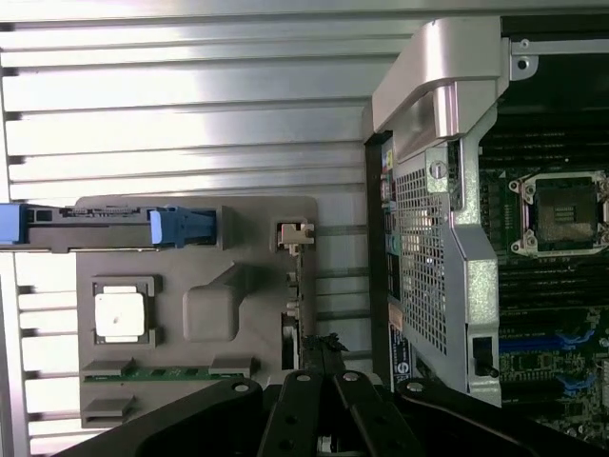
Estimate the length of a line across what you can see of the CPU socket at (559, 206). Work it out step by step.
Physical size ≈ 7.4 cm
Endpoints: (558, 173), (561, 255)
Size in the image = √((561 − 558)² + (255 − 173)²) = 82 px
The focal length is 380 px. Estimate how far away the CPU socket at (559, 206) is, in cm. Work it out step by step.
Depth = focal length × physical size ÷ size in the image = 380 × 7.4 ÷ 82 = 34.3 cm
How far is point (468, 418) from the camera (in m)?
0.087
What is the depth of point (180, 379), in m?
0.320
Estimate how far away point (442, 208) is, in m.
0.206
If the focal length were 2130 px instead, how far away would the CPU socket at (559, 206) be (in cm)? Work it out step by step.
Depth = focal length × physical size ÷ size in the image = 2130 × 7.4 ÷ 82 = 192.2 cm
